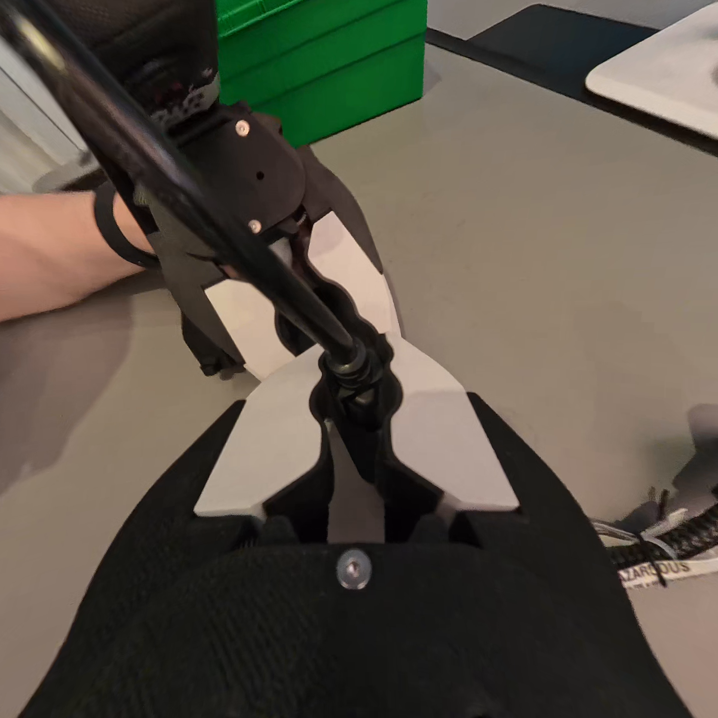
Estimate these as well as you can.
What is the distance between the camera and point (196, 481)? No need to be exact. It's roughly 3 inches from the lens.
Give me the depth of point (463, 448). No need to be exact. It's about 3 inches away.
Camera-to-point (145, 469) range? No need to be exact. 8 inches from the camera.
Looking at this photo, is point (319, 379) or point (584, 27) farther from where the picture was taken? Point (584, 27), by depth.
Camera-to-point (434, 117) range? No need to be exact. 12 inches, roughly.
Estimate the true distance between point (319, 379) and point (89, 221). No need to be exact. They're about 10 inches apart.
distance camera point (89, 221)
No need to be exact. The depth is 9 inches.
